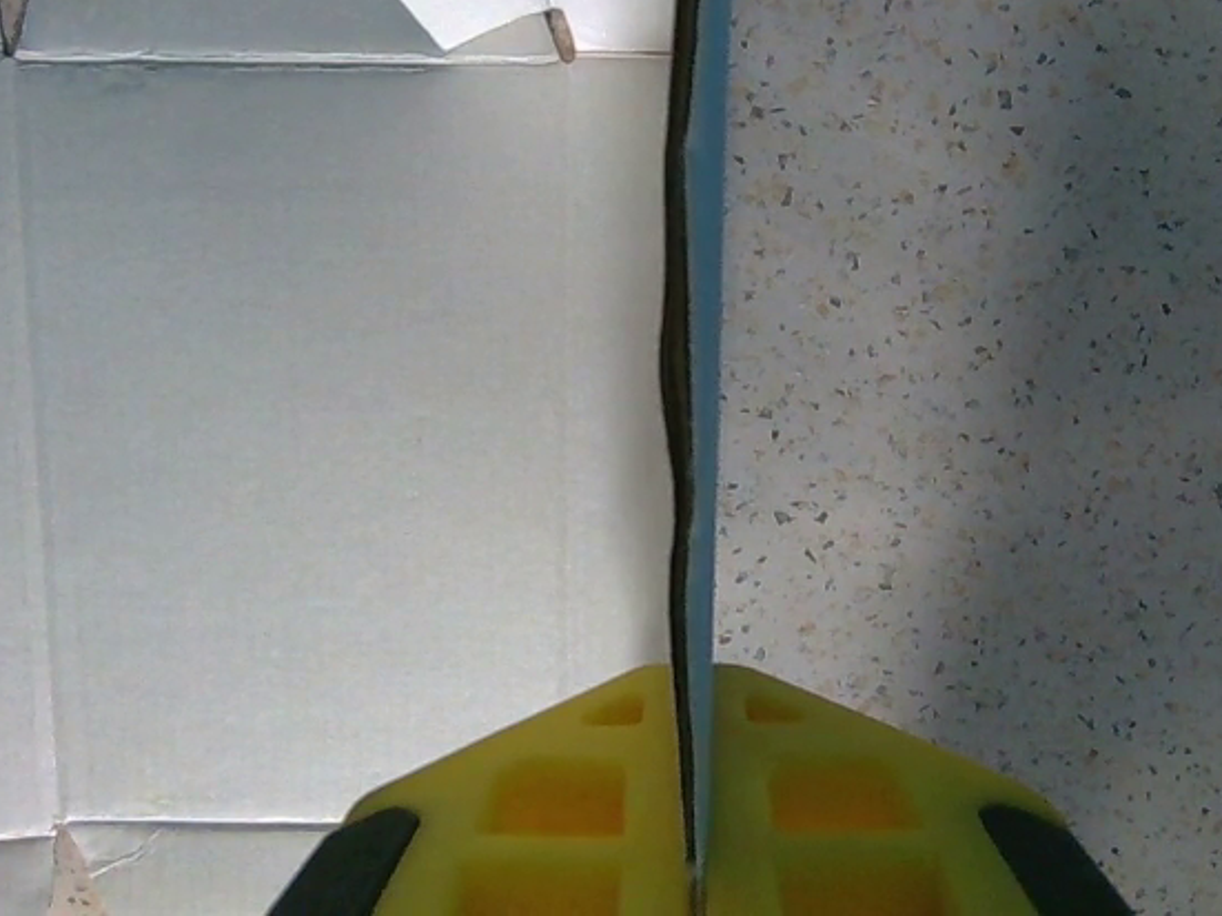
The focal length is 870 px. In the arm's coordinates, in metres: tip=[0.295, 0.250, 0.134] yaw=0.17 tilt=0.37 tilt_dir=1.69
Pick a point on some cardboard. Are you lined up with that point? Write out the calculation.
Cardboard: pixel (320, 495)
Going straight down, the gripper lands at: (682, 487)
Error right in the image ≈ -0.090 m
Error up in the image ≈ -0.001 m
Image right, in the arm's axes = (cos(yaw), sin(yaw)) = (cos(0.17), sin(0.17)) = (0.986, 0.169)
Image up, in the arm's axes = (-sin(yaw), cos(yaw)) = (-0.169, 0.986)
Move = error right × image right + error up × image up = -0.090 × (0.986, 0.169) + (-0.001) × (-0.169, 0.986) = (-0.089, -0.016) m
Target = tip + move = (0.295, 0.250) + (-0.089, -0.016) = (0.206, 0.234) m
Distance to move = √((-0.089)² + (-0.016)²) = 0.090 m
Lined up (within 0.02 m)? 0.090 ≥ 0.02, so no
